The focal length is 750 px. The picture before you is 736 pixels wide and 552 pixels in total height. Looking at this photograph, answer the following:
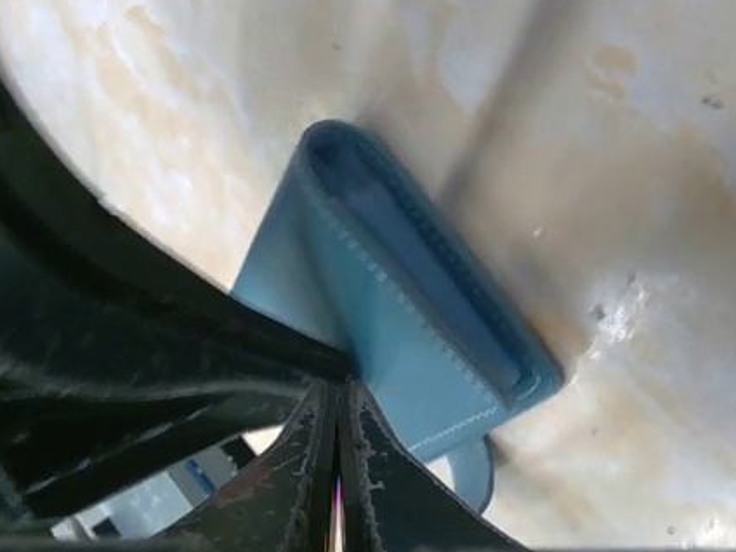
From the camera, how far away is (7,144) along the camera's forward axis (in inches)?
4.45

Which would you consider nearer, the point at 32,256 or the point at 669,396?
the point at 32,256

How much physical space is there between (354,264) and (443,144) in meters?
0.03

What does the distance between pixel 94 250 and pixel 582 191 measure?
0.282ft

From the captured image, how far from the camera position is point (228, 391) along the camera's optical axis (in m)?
0.17

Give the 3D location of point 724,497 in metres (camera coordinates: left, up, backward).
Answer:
(-0.066, -0.041, -0.138)

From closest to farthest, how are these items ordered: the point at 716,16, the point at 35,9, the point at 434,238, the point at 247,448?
1. the point at 716,16
2. the point at 434,238
3. the point at 35,9
4. the point at 247,448

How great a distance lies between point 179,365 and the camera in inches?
5.66

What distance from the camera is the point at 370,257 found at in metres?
0.16

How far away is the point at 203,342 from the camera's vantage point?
15.2cm

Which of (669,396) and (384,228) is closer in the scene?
(669,396)

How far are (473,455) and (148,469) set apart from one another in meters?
0.08

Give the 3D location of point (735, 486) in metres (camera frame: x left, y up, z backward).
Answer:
(-0.067, -0.038, -0.135)

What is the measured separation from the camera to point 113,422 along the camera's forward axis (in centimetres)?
15.9

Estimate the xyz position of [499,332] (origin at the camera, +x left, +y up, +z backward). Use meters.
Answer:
(-0.027, -0.012, -0.158)

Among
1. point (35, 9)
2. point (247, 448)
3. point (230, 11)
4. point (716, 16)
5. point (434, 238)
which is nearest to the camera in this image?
point (716, 16)

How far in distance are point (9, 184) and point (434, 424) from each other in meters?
0.11

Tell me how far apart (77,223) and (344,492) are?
7.0cm

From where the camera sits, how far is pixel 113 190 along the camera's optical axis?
32.2cm

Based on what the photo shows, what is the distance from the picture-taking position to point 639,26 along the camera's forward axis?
0.11 m

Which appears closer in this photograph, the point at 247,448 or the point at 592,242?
the point at 592,242

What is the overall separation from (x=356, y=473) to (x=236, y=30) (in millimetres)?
133

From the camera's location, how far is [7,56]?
0.35 meters
